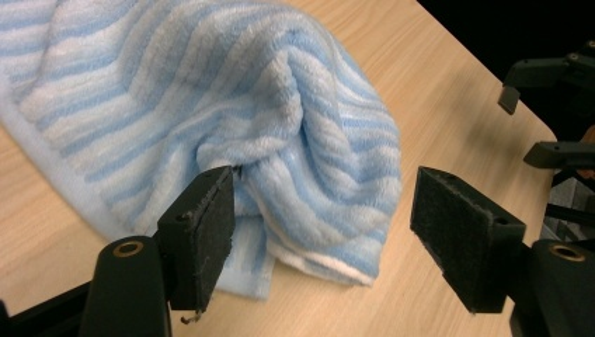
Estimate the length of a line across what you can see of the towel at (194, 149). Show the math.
Physical size ~ 20.2 cm
Endpoints: (23, 149), (399, 149)
Apparent size = 399 - 23 = 376 px
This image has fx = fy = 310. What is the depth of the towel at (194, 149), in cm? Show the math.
Distance from the camera = focal length * physical size / apparent size = 310 * 20.2 / 376 = 16.7 cm
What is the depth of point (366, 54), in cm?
30.0
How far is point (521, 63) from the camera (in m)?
0.255
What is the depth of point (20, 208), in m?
0.149
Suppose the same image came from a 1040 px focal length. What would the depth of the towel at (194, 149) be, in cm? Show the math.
Distance from the camera = focal length * physical size / apparent size = 1040 * 20.2 / 376 = 55.9 cm
